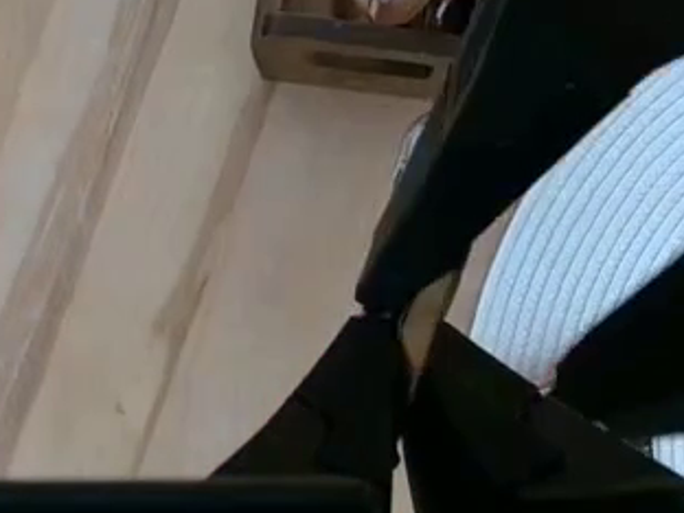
Operator: What's the depth to pixel 158,257?
Robot: The estimated depth of pixel 158,257 from the camera is 27.0 centimeters.
Operator: What's the depth to pixel 520,84?
Robot: The estimated depth of pixel 520,84 from the camera is 7.1 centimeters.
Operator: What's the depth to pixel 99,235?
Robot: The estimated depth of pixel 99,235 from the camera is 27.0 centimeters.
Operator: What's the depth to pixel 553,325?
Robot: The estimated depth of pixel 553,325 from the camera is 26.9 centimeters.
Operator: What's the depth to pixel 73,130?
Robot: The estimated depth of pixel 73,130 from the camera is 26.9 centimeters.
Operator: What's the depth to pixel 430,244?
Robot: The estimated depth of pixel 430,244 from the camera is 8.8 centimeters.
Operator: Depth estimate for pixel 665,12, please.
Robot: Judging by eye, pixel 665,12 is 6.4 centimeters from the camera.
Operator: What's the distance between pixel 430,244 and pixel 158,257?
Robot: The real-world distance between pixel 430,244 and pixel 158,257 is approximately 19.9 centimeters.
